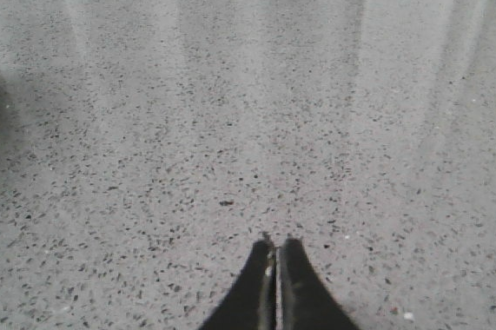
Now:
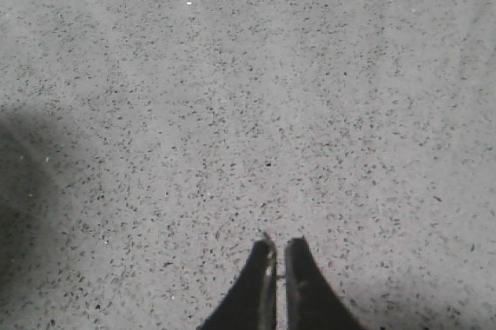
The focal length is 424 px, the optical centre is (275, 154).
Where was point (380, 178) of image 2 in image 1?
[336, 140]
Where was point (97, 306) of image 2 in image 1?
[30, 218]
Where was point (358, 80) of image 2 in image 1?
[321, 76]
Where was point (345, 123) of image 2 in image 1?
[306, 102]
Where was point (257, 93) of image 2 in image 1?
[227, 77]
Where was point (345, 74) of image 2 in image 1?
[310, 71]
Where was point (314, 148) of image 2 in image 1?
[276, 116]
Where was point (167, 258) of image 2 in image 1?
[114, 184]
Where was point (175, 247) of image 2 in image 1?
[124, 177]
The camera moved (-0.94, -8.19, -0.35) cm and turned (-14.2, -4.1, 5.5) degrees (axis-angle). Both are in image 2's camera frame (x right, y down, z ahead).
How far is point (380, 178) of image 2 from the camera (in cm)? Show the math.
Same point in image 1: (336, 140)
Lens distortion: small
Corrected for the turn = (336, 140) rotated by (14.2, 4.1, -5.5) degrees = (364, 23)
Shift in y = 23 - 178 = -155 px
Pixels from centre = 23 - 154 = -131 px
Depth = (focal length * move down - pixels from centre * move ahead) / shift = (424 * (-8.19) - (-131) * (-0.35)) / (-155) = (-3472.56 - 45.85) / (-155) = -3518.41 / (-155) = 22.7 cm
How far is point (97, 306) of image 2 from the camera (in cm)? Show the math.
Same point in image 1: (30, 218)
Lens distortion: small
Corrected for the turn = (30, 218) rotated by (14.2, 4.1, -5.5) degrees = (74, 133)
Shift in y = 133 - 306 = -173 px
Pixels from centre = 133 - 154 = -21 px
Depth = (focal length * move down - pixels from centre * move ahead) / shift = (424 * (-8.19) - (-21) * (-0.35)) / (-173) = (-3472.56 - 7.35) / (-173) = -3479.91 / (-173) = 20.1 cm
